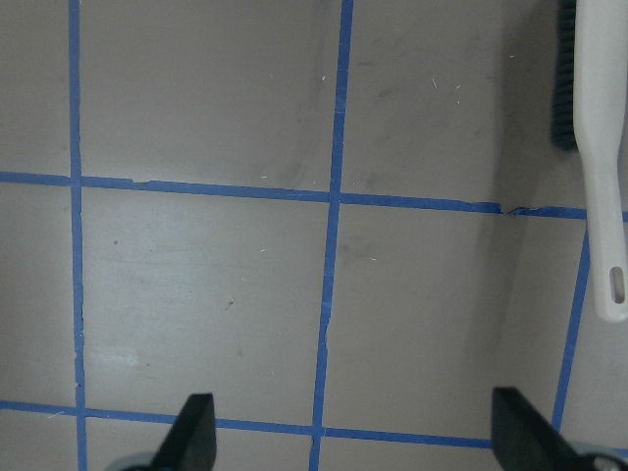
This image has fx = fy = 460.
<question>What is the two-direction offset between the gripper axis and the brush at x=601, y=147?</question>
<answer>20.7 cm to the right; 10.7 cm up</answer>
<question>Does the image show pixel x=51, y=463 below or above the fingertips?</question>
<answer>below</answer>
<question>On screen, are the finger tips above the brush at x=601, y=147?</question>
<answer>no</answer>
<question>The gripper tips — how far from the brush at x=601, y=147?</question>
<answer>31.1 cm</answer>
